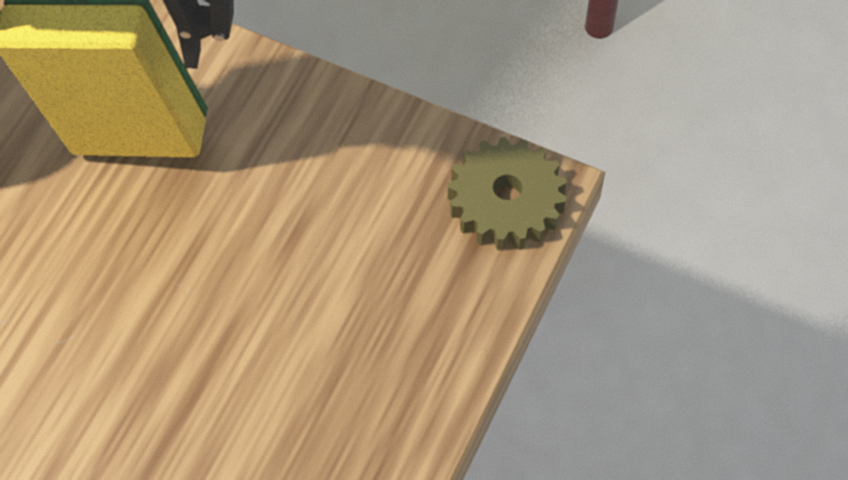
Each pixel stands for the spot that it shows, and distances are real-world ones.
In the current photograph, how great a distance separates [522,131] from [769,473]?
39.0cm

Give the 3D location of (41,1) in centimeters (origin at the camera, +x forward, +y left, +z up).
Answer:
(79.4, 17.3, 10.8)

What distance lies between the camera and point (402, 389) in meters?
0.829

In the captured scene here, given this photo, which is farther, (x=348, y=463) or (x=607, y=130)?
(x=607, y=130)

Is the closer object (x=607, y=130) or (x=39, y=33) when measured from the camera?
(x=39, y=33)

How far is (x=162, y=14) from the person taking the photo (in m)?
0.932

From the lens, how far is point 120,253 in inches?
33.95

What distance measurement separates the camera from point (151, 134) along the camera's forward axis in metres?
0.850

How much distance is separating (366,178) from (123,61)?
0.498 ft

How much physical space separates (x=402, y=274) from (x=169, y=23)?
0.195 m

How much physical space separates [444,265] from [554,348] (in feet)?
2.204

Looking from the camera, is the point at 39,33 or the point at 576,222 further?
the point at 576,222

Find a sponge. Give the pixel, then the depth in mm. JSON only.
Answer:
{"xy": [104, 76], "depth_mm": 802}

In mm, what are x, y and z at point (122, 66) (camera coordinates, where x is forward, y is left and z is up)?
(792, 136, 78)

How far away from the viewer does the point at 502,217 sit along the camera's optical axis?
2.823 feet

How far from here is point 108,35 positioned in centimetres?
77.9

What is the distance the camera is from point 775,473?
4.809 feet

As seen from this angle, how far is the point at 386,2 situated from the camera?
1696 millimetres
